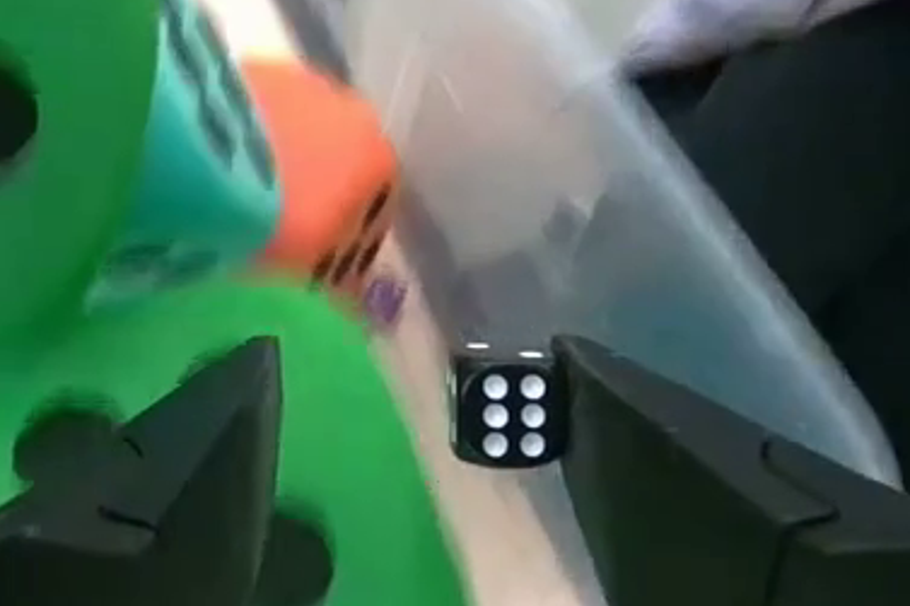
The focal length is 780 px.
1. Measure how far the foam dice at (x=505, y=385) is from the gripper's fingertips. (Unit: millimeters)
Something like 14 mm.
